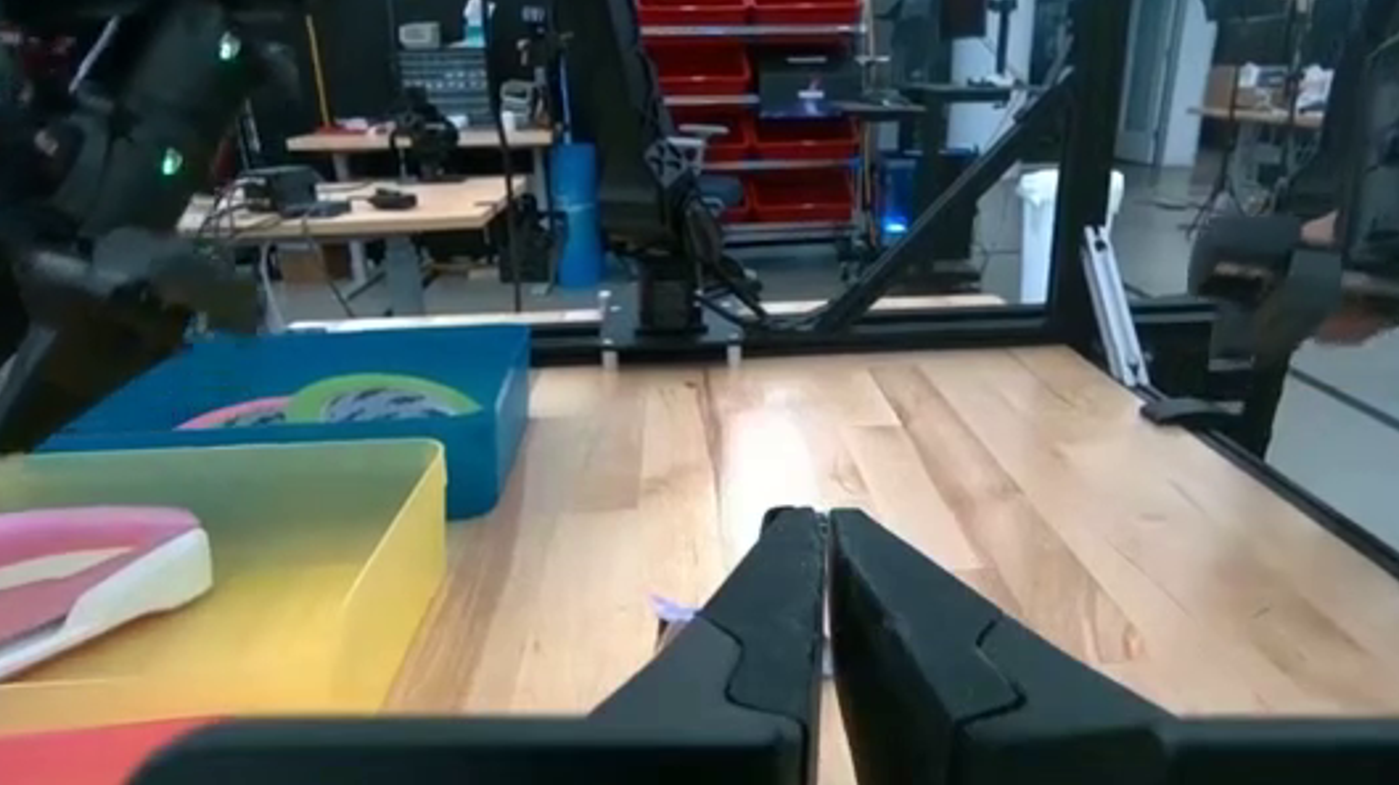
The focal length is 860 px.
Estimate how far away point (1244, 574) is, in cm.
42.9
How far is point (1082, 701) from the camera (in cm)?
5.9
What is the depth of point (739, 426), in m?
0.613
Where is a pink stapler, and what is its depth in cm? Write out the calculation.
Position in the image: (22, 582)
Edges: (42, 510), (58, 654)
Span in pixels = √((58 − 42)² + (654 − 510)²) = 145 px
Real span ≈ 6.4 cm
Distance = focal length × real span / span in pixels = 860 × 6.4 / 145 = 38.0 cm
